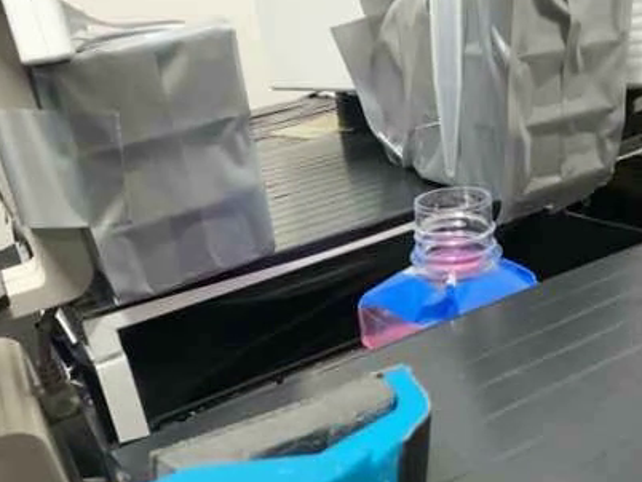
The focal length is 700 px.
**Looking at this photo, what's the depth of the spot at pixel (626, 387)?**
~21.4 cm.

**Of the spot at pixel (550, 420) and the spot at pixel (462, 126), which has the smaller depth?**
The spot at pixel (550, 420).

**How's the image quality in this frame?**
A bit soft and low-res

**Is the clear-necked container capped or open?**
It's open, with no cap on the neck.

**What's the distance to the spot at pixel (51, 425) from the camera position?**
~37.1 cm.

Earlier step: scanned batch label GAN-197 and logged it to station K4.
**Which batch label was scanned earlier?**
GAN-197

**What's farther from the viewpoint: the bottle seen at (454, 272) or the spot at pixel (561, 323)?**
The bottle seen at (454, 272).

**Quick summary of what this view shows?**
An open clear plastic bottle with blue and pink on it sits between dark ridged surfaces, with grey-wrapped objects behind it and a bright blue-edged part in the foreground.

